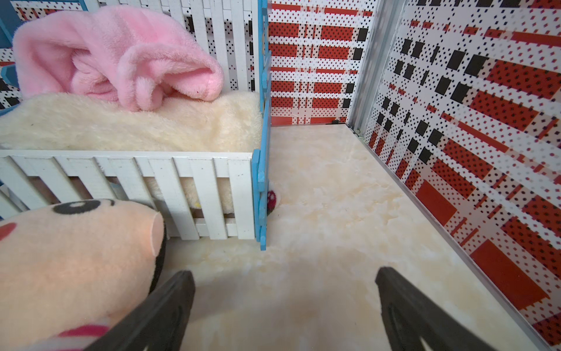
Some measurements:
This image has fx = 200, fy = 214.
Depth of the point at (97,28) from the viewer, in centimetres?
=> Approx. 20.9 centimetres.
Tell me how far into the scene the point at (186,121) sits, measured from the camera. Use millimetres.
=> Approx. 228 millimetres.
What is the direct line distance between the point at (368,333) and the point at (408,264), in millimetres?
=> Approx. 94 millimetres.
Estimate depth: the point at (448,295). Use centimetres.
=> Approx. 20.6 centimetres.
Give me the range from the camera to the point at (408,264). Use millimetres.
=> Approx. 228 millimetres.
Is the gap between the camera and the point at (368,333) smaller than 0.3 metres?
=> Yep.
